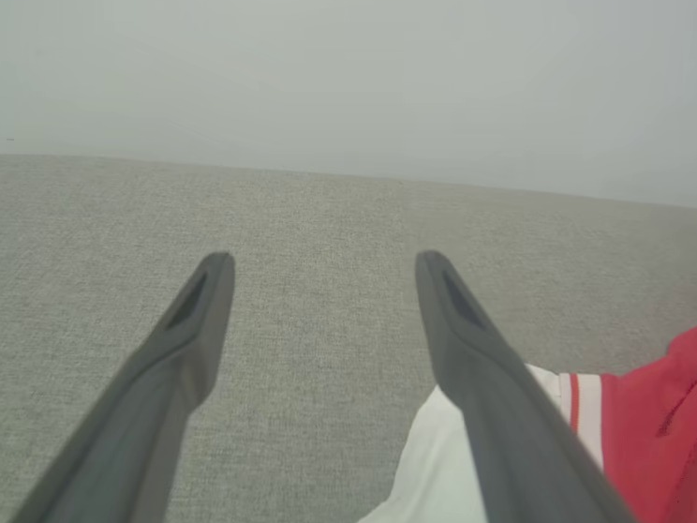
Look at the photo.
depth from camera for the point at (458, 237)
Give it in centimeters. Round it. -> about 34 centimeters
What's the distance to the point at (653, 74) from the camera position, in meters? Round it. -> about 0.53 meters
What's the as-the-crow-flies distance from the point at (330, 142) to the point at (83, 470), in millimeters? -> about 541 millimeters
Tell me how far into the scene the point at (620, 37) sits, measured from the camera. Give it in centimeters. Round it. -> about 51 centimeters
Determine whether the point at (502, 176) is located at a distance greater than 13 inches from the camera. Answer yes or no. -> yes
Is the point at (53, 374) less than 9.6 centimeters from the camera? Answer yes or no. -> no
